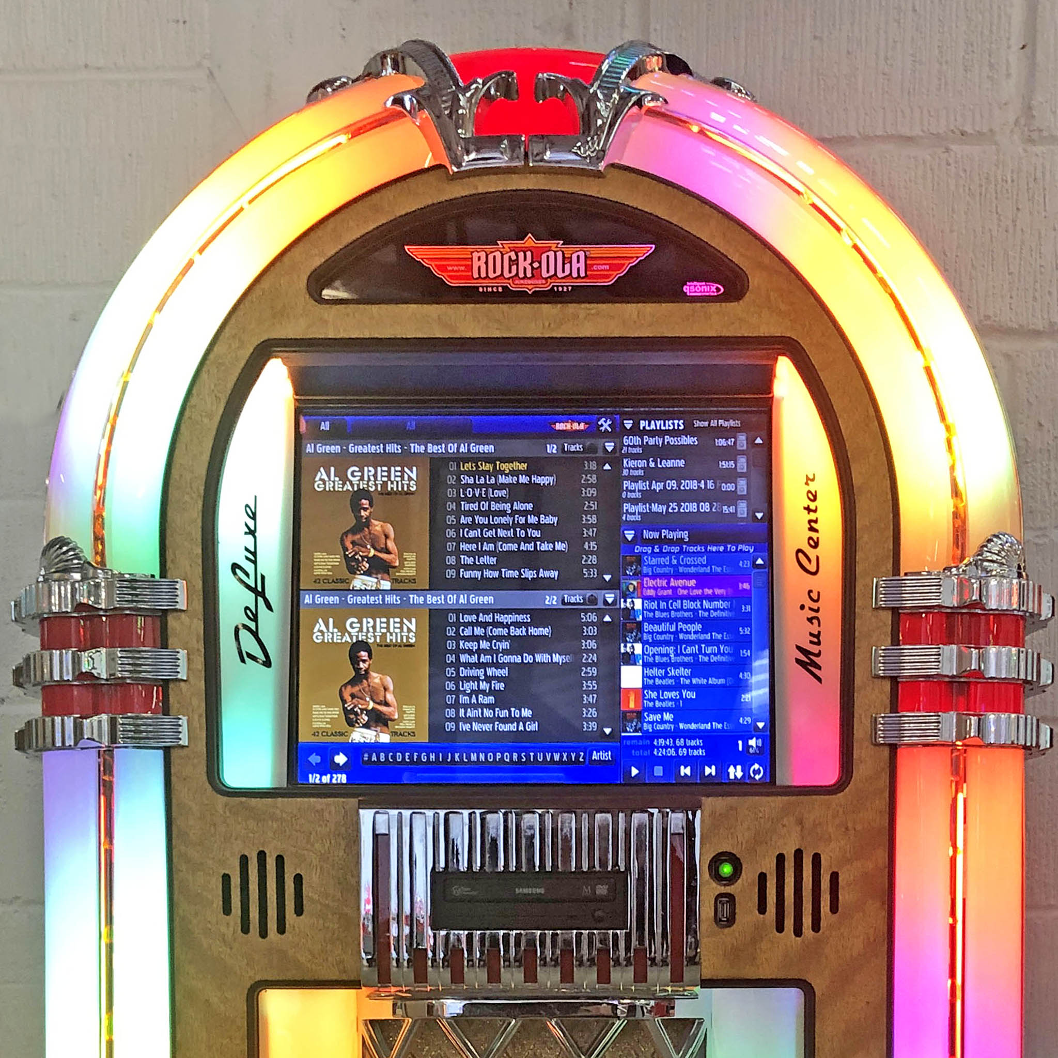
Before I pick it up, is the touchscreen display at (535,593) wider than 0.53 metres?
no

Find the distance between the touchscreen display at (535,593) and the camera.
1.35 metres

Measure the cd drive tray at (529,900) for me, longest side.
0.15 metres

